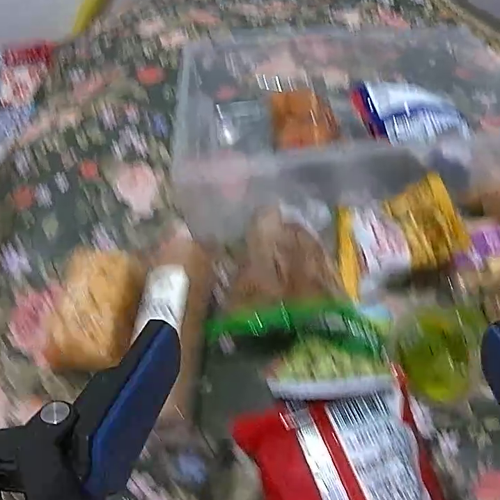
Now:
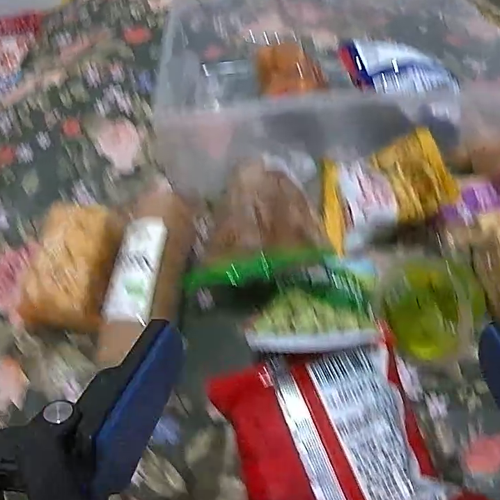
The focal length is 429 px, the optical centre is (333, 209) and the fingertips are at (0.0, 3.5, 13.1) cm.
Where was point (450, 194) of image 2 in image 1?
[460, 240]
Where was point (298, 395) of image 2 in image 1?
[318, 437]
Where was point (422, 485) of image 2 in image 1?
out of view
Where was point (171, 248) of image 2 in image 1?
[193, 296]
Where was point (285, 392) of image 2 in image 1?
[306, 434]
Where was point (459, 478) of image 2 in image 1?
out of view
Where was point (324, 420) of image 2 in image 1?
[343, 460]
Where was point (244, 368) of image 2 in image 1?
[266, 410]
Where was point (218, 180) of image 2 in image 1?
[236, 227]
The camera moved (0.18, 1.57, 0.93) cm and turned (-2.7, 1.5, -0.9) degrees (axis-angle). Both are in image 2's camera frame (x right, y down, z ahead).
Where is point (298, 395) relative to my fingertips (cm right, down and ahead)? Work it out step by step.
Match in image 1: (318, 437)
Lens distortion: too large to triangulate
Depth by eye ~ 16.2 cm
Right of the camera ~ -1.4 cm
Down from the camera ~ 7.5 cm
From the fingertips = (right, down, depth) - fingertips = (-1.4, 7.5, 16.2) - (0.0, 3.5, 13.1) = (-1.4, 4.0, 3.1) cm
Between the fingers? no
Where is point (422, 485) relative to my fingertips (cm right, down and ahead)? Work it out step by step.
Match in image 1: out of view, so can't triangulate
Depth by eye ~ 12.6 cm
Right of the camera ~ 3.1 cm
Down from the camera ~ 9.7 cm
From the fingertips = (right, down, depth) - fingertips = (3.1, 9.7, 12.6) - (0.0, 3.5, 13.1) = (3.1, 6.2, -0.5) cm
Between the fingers? no
